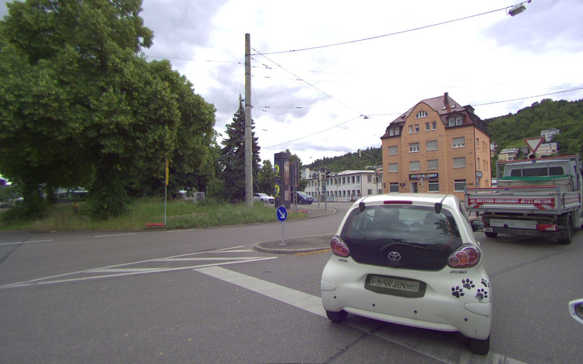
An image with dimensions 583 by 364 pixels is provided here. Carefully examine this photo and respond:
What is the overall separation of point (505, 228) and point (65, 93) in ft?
59.5

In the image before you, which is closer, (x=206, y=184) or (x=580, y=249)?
(x=580, y=249)

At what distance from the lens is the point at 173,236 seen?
1054 centimetres

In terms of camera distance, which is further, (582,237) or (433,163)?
(433,163)

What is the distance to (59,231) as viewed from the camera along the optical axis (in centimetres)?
1368

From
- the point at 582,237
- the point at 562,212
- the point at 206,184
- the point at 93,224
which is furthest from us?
the point at 206,184

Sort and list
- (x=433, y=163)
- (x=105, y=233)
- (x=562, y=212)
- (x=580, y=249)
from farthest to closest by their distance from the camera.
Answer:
(x=433, y=163) → (x=105, y=233) → (x=562, y=212) → (x=580, y=249)

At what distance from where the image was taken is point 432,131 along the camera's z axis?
5109cm

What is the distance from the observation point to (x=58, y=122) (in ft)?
46.4

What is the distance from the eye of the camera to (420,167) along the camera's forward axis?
52.5 metres

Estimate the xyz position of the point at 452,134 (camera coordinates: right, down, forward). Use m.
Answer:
(26.20, -7.94, 49.24)

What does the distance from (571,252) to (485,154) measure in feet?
191

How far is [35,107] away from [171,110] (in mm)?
5501

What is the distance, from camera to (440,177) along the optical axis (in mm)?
50209

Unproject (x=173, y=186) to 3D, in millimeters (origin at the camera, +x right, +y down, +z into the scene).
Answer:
(-14055, 224, 34846)

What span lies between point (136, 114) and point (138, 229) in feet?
18.3

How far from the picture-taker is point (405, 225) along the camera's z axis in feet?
12.7

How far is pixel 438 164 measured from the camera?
50.4 meters

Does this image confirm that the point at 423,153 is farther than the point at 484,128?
No

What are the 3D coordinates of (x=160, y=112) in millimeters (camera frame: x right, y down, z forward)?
(-6808, -3497, 15236)

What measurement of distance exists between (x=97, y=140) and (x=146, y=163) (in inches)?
114

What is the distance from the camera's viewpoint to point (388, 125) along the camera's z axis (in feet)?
186

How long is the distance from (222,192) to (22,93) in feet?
65.8
